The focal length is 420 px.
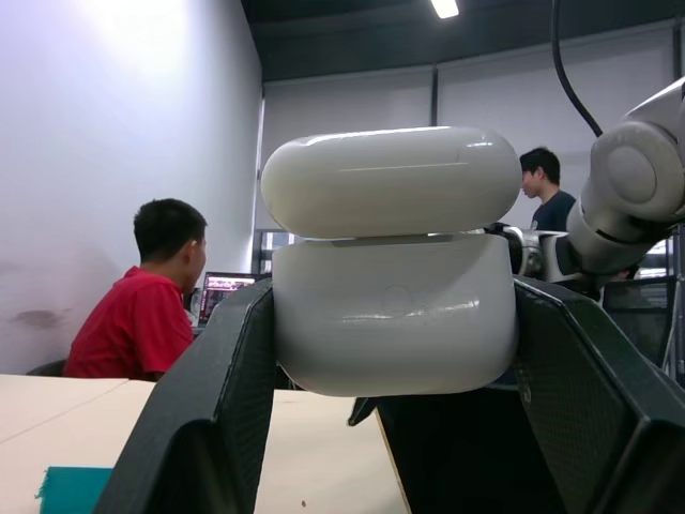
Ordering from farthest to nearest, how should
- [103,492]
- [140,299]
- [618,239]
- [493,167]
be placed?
1. [140,299]
2. [618,239]
3. [493,167]
4. [103,492]

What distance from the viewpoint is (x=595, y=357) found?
0.063 m

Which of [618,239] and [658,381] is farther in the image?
[618,239]

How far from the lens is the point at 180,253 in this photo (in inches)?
44.94

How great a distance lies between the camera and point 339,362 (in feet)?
0.279

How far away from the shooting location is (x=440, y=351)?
8.3cm

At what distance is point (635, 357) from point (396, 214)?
46mm

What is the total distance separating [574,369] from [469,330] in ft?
0.067

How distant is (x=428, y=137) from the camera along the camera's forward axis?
0.083 meters

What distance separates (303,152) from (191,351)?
0.043m

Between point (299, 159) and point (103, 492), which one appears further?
point (299, 159)

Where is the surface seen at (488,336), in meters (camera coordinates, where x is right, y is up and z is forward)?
(0.029, -0.014, 0.083)

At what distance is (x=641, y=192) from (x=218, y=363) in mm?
294

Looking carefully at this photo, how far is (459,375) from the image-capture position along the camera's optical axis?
0.276ft

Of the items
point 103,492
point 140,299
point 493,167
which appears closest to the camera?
point 103,492

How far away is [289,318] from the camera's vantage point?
0.089 m

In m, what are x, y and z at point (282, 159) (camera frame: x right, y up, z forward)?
(-0.012, 0.021, 0.085)

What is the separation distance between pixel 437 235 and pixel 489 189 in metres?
0.014

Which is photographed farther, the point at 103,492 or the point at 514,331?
the point at 514,331

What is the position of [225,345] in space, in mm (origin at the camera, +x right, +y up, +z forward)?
(-19, -14, 71)

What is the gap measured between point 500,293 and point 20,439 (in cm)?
57.9

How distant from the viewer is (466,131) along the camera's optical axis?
8.2cm

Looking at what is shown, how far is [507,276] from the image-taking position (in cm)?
8.9
